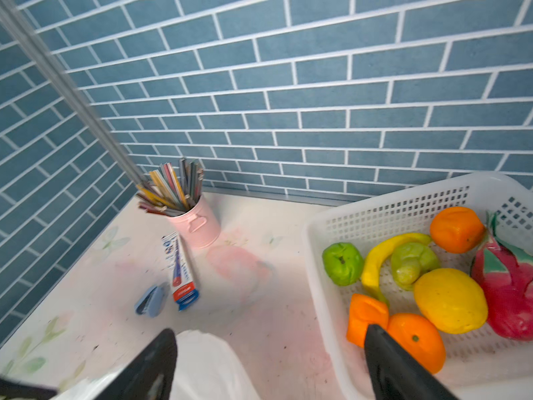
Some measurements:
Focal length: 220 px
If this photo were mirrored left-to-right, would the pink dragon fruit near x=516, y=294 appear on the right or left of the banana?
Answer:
left
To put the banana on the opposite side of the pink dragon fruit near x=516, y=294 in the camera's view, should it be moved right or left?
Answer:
right
